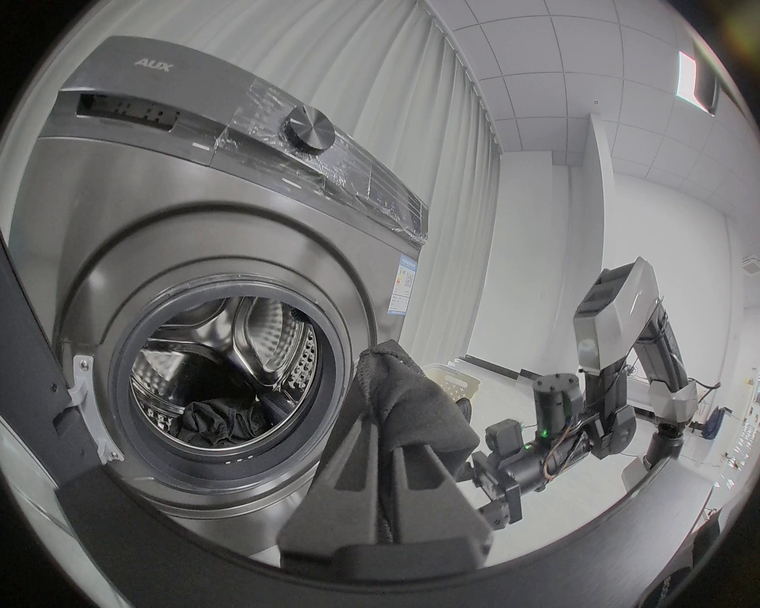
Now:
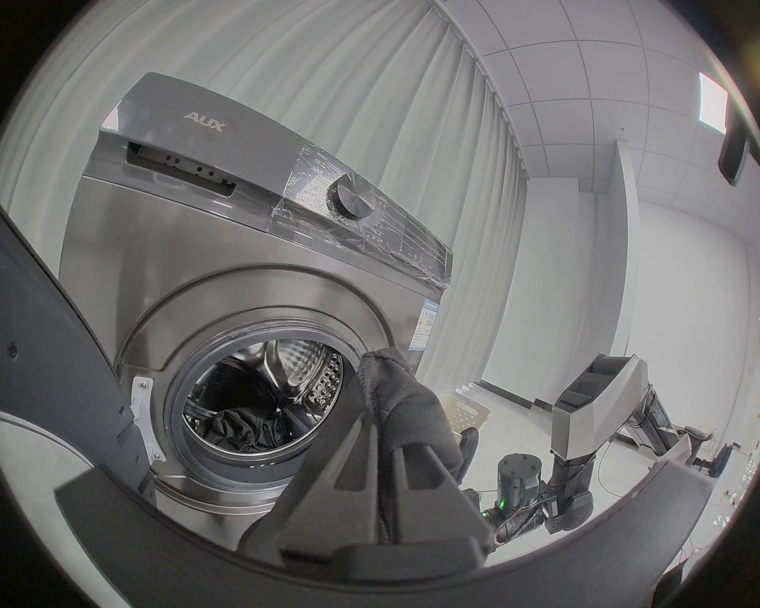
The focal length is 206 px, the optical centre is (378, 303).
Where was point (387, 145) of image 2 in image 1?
[353, 114]
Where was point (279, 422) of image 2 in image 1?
[256, 411]
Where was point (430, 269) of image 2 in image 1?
[404, 220]
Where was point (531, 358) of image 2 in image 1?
[514, 329]
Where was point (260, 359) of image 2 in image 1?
[229, 344]
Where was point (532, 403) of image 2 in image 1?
[518, 373]
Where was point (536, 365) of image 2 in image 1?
[520, 335]
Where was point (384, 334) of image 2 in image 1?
[358, 294]
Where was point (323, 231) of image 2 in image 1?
[276, 166]
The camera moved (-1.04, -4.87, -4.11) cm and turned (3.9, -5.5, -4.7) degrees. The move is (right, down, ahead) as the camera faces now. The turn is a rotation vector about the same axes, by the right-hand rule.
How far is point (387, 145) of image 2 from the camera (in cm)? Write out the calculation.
In image 1: (353, 114)
Lens distortion: too large to triangulate
Depth: about 72.3 cm
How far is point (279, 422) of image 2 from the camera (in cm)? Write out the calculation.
In image 1: (256, 411)
Lens distortion: too large to triangulate
Depth: about 43.6 cm
